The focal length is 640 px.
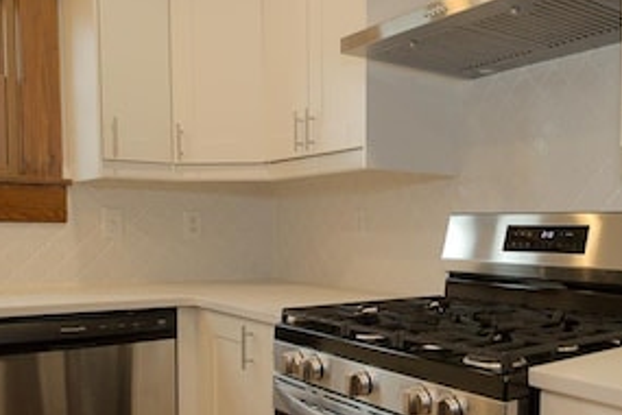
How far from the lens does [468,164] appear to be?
213 centimetres

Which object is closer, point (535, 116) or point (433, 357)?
point (433, 357)

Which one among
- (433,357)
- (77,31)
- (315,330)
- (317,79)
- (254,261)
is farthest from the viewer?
(254,261)

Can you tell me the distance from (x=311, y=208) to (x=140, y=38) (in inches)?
36.7

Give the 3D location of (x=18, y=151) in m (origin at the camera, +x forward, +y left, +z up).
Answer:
(2.78, 1.07, 0.19)

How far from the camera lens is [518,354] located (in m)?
1.07

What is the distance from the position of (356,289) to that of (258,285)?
0.49 metres

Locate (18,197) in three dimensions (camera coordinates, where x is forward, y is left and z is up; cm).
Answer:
(274, 106, 2)

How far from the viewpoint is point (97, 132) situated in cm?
256

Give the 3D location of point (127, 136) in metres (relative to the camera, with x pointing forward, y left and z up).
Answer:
(2.60, 0.64, 0.25)

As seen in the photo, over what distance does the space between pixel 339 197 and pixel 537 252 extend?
3.95ft

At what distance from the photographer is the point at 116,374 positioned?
7.23 ft

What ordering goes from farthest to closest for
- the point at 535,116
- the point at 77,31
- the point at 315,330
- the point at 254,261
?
1. the point at 254,261
2. the point at 77,31
3. the point at 535,116
4. the point at 315,330

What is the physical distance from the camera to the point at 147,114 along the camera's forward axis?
264 centimetres

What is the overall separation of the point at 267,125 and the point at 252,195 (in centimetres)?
70

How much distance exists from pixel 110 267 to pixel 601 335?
2.17 metres

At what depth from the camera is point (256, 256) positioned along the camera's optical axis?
3.20 meters

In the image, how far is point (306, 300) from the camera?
2290 mm

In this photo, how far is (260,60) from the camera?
2616 millimetres

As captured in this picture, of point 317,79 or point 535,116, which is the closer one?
point 535,116

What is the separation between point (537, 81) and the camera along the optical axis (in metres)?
1.88

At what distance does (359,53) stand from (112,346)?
121cm

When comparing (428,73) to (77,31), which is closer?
(428,73)
